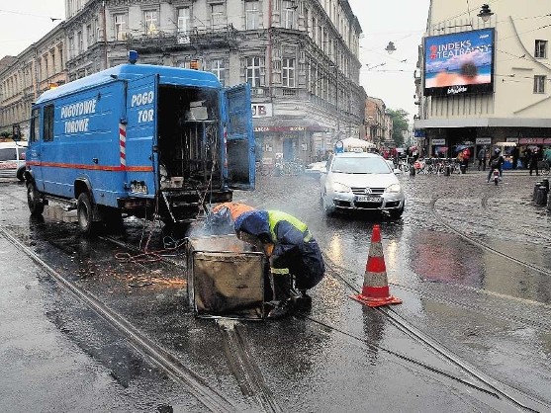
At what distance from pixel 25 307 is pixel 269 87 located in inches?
1306

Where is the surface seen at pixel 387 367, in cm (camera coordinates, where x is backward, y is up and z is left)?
(-455, -133, -92)

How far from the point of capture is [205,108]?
10.6 metres

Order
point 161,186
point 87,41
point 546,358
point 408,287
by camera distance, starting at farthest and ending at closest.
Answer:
point 87,41 > point 161,186 > point 408,287 > point 546,358

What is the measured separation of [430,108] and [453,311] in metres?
41.1

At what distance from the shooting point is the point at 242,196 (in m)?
19.9

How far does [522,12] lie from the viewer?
41441mm

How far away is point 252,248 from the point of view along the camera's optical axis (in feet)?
19.3

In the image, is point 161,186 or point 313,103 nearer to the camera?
point 161,186

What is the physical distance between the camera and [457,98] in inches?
1703

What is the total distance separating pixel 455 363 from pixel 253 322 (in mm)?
1987

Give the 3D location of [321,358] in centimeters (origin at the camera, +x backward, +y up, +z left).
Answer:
(-473, -131, -40)

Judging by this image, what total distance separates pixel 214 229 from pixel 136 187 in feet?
8.09

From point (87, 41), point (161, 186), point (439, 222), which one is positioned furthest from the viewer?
point (87, 41)

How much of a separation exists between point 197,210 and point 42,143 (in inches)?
221

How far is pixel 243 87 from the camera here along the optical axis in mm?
10423

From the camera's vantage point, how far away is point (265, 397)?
397 cm

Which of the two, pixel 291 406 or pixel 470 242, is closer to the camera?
pixel 291 406

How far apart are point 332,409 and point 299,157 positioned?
35.7 m

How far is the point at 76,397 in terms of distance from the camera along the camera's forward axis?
398 cm

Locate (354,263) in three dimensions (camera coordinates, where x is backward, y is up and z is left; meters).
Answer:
(-8.57, -0.89, -1.23)

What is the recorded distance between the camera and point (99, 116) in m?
10.2

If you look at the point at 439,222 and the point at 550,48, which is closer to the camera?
the point at 439,222
